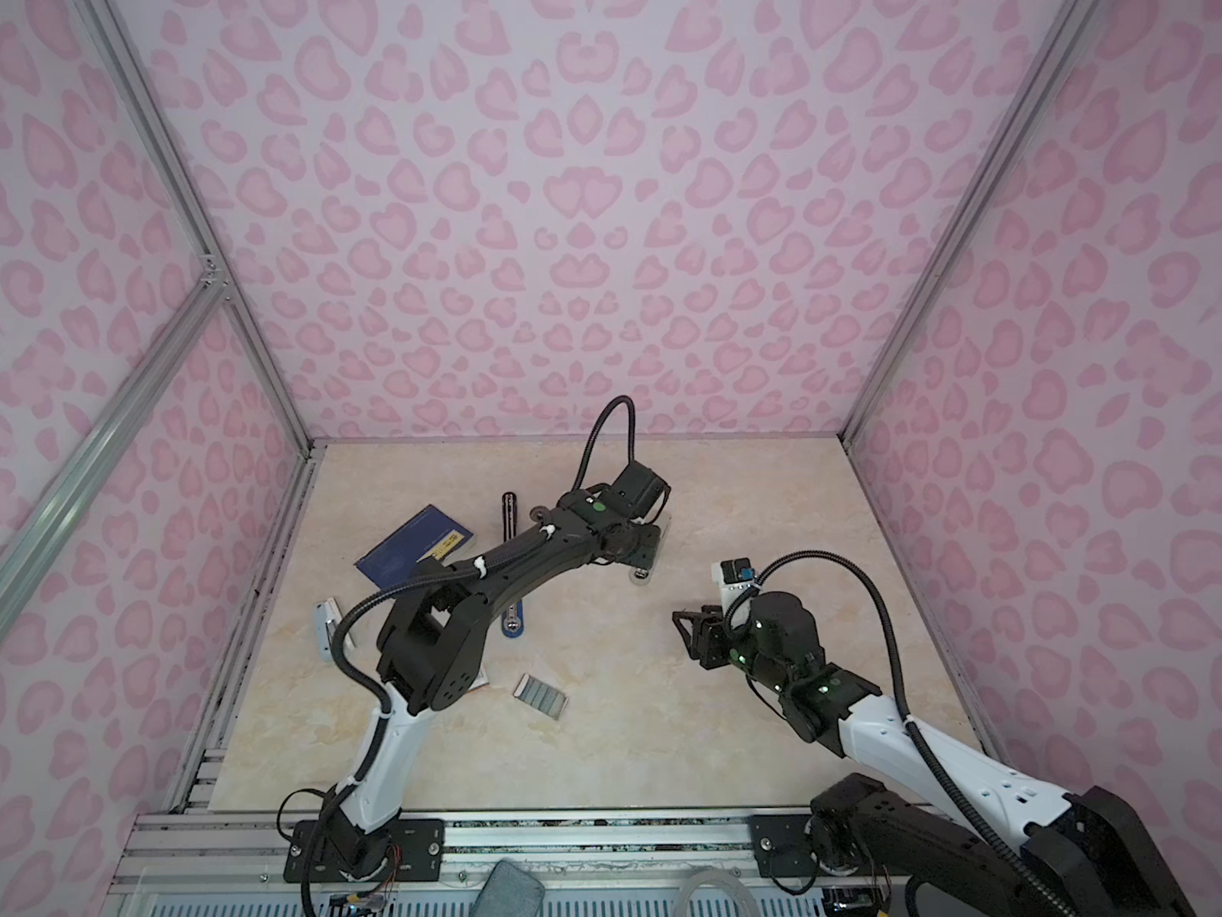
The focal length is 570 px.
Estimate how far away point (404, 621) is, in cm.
55.4
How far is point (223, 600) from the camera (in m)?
0.985
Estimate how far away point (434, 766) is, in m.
0.818
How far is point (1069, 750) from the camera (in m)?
0.778
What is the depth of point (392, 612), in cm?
55.3
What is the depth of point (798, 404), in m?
1.212
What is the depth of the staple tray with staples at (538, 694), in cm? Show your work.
Opposite edges: (514, 682), (563, 707)
Real span ≈ 8.3 cm
Span in pixels = √((563 - 514)² + (707 - 682)²) = 55 px
Distance = focal length · real span / span in pixels = 570 · 8.3 / 55 = 86.0 cm
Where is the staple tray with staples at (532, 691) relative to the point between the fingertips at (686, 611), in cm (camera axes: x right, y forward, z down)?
-23.2, 2.4, 12.8
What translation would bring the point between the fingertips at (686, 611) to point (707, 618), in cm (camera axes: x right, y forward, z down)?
0.7, -8.9, -1.0
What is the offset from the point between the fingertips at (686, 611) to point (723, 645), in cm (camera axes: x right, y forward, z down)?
2.4, -10.6, 2.1
